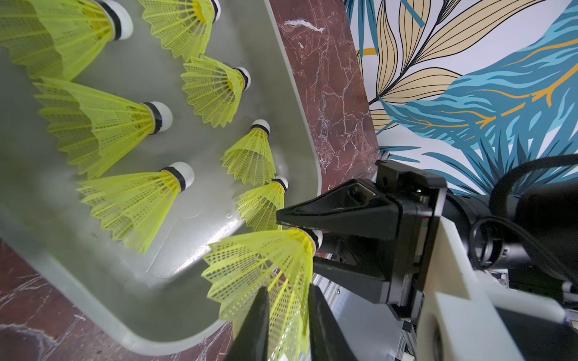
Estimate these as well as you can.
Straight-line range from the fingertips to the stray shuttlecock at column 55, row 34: 19.9 centimeters.
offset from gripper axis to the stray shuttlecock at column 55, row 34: 14.4 centimeters left and 10.7 centimeters up.
